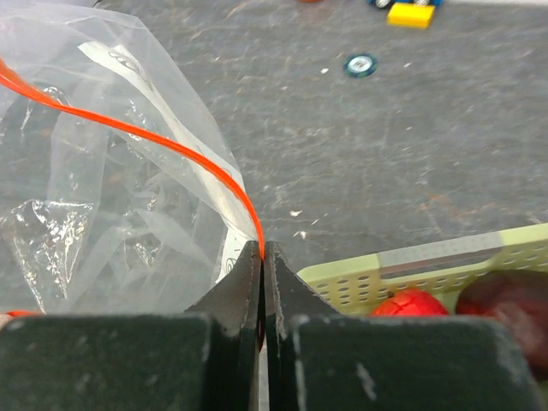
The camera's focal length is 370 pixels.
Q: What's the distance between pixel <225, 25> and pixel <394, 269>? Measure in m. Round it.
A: 0.46 m
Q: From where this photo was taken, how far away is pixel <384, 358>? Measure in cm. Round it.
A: 3 cm
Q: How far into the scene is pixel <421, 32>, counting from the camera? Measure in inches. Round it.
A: 18 in
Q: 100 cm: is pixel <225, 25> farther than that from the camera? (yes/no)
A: no
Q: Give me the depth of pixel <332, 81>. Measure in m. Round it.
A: 0.45 m
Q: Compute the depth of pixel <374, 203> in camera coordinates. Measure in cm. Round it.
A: 36 cm
